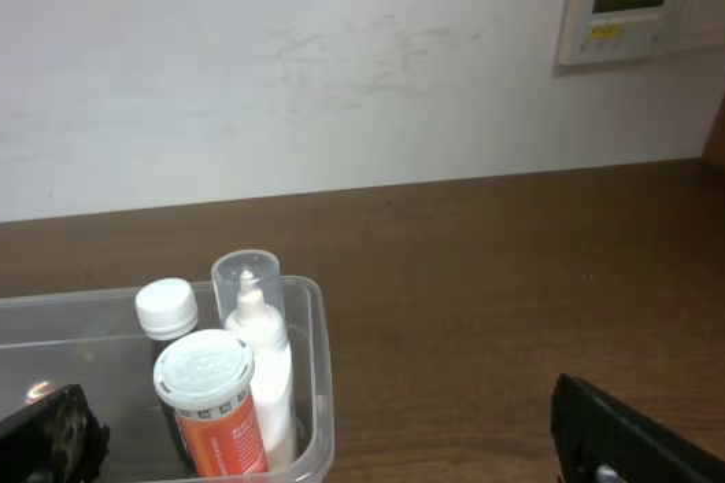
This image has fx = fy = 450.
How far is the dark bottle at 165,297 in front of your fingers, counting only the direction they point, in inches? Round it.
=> About 5 in
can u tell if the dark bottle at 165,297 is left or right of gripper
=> Left
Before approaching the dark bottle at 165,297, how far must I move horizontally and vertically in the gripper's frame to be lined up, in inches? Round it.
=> 3 in left; 2 in down
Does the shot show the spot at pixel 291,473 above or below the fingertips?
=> Below
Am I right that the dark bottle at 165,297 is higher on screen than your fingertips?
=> Yes
